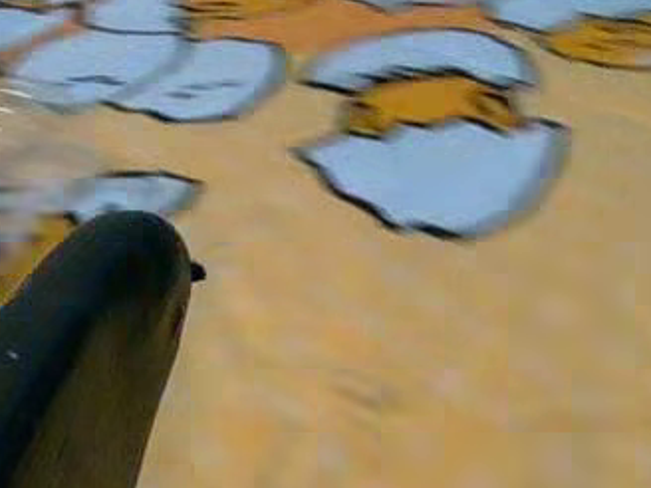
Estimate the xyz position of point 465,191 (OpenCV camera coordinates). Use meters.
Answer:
(0.068, -0.025, 0.387)

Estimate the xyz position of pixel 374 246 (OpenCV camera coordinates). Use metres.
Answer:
(0.022, 0.002, 0.355)

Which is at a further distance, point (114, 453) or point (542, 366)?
point (542, 366)

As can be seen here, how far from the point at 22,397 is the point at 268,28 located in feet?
1.801

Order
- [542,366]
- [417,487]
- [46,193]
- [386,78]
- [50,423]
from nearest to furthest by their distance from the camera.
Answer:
[50,423] < [417,487] < [542,366] < [46,193] < [386,78]

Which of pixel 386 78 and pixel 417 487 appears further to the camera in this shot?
pixel 386 78

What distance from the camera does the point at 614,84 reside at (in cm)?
47.8

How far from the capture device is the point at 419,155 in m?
0.418

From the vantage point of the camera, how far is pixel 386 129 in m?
0.442

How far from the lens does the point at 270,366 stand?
0.300 meters

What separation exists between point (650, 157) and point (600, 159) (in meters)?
0.026

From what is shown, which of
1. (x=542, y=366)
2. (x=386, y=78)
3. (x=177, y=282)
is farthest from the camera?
(x=386, y=78)

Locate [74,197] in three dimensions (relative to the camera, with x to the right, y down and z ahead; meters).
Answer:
(-0.120, -0.022, 0.396)

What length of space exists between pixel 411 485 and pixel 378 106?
26.2 centimetres

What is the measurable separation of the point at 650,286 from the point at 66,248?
0.286m

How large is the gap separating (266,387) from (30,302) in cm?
21.9

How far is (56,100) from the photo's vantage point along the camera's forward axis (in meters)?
0.500

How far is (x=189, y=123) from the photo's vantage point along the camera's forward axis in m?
0.460

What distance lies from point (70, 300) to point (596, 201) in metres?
0.335

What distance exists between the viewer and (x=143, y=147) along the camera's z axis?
43.9cm

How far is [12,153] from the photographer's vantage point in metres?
0.440

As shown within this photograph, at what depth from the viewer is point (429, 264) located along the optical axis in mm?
342

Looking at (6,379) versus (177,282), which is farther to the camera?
(177,282)
